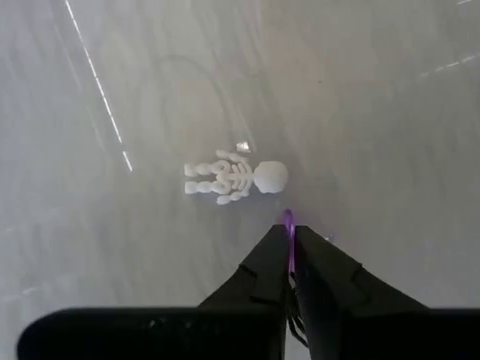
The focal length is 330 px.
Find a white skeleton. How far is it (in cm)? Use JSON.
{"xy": [235, 175], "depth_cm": 11.2}
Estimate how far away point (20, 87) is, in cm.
10.9
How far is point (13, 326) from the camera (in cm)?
10.8
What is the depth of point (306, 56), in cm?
11.9
